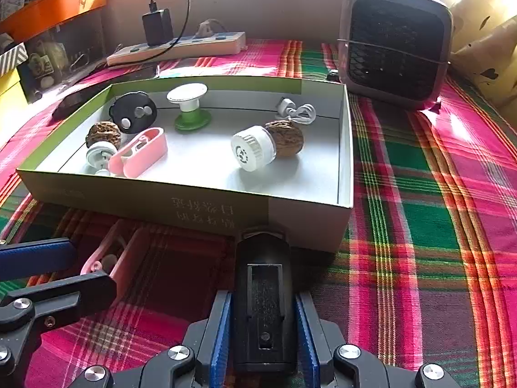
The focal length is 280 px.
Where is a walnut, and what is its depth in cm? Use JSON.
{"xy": [286, 133], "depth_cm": 18.1}
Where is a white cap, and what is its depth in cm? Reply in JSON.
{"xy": [253, 145], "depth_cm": 16.9}
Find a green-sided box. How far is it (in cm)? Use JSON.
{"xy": [197, 187], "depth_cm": 12.7}
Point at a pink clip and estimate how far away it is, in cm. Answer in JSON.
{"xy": [147, 148], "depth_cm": 18.8}
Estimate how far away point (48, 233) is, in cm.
16.3
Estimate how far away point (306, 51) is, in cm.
39.9
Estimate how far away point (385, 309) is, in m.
0.125
